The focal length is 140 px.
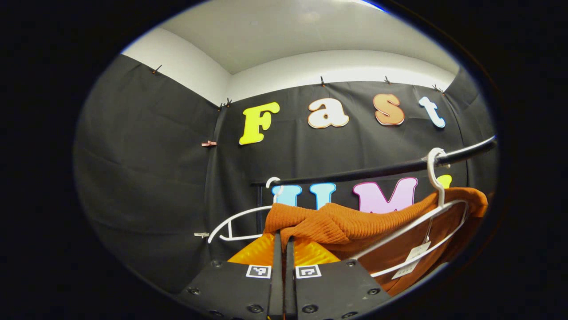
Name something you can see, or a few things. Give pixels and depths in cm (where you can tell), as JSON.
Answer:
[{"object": "rail", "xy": [378, 171], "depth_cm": 18.3}, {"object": "orange knit sweater", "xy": [355, 222], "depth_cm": 11.8}, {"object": "white hanger", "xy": [413, 224]}]

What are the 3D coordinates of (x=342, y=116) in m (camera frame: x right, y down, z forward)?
(0.336, -0.302, 0.725)

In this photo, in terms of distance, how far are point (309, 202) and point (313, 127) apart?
0.459m

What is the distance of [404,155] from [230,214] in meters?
1.088

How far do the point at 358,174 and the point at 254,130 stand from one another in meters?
0.812

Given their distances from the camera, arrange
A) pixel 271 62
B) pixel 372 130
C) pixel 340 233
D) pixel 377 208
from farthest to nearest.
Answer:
1. pixel 271 62
2. pixel 372 130
3. pixel 377 208
4. pixel 340 233

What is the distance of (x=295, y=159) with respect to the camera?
75.2 centimetres

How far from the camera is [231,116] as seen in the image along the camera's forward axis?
3.494ft

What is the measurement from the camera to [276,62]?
1614 millimetres

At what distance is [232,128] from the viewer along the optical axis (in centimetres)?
100.9

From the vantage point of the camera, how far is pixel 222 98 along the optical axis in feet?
5.431

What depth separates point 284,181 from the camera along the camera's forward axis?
0.366 m

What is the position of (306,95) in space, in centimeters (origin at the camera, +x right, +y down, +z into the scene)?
(15.7, -51.6, 86.0)

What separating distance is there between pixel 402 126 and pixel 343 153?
16.56 inches

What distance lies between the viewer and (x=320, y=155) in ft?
2.346

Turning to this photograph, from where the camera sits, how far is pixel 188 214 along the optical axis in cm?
70.8

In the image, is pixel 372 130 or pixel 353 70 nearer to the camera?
pixel 372 130

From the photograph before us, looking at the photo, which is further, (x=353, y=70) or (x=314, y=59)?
(x=314, y=59)
